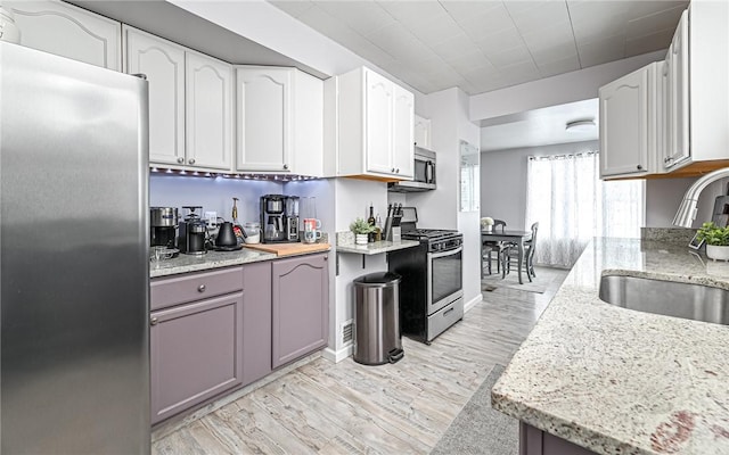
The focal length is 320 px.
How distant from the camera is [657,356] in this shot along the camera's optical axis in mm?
646

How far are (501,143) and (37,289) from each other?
6640 mm

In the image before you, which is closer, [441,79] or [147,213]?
[147,213]

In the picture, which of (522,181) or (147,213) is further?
(522,181)

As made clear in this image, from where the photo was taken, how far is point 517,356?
66cm

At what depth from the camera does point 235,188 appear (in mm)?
2594

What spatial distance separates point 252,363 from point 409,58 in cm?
277

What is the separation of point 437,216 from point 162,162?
8.91 ft

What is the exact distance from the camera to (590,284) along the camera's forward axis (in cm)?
126

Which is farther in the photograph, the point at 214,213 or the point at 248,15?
the point at 214,213

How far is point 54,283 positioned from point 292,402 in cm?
144

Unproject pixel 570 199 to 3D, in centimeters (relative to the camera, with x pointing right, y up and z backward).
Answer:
(390, 53, -614)

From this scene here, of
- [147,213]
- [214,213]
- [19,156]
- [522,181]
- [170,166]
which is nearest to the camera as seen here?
[19,156]

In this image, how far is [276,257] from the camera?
2.17 m

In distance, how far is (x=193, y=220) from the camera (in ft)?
6.78

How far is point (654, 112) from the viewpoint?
7.06 ft

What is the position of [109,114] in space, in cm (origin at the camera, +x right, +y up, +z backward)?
(-90, 40, -115)

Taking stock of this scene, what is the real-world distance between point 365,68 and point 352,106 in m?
0.28

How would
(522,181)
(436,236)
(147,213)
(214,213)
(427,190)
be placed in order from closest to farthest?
(147,213) < (214,213) < (436,236) < (427,190) < (522,181)

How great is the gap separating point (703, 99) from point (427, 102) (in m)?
2.57

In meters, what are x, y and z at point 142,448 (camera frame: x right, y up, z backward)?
(-0.88, -0.88, -1.28)

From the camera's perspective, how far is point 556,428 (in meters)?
0.45

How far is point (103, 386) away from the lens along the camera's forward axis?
117cm
